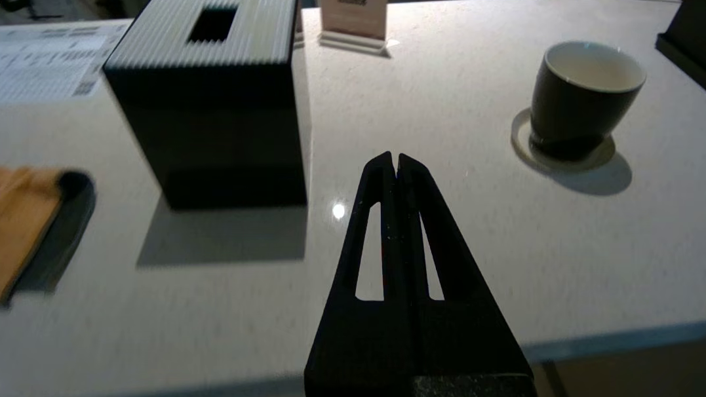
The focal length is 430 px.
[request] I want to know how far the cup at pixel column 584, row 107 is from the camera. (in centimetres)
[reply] 38.7
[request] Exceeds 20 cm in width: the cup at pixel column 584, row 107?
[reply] No
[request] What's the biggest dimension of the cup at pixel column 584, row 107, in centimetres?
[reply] 12.0
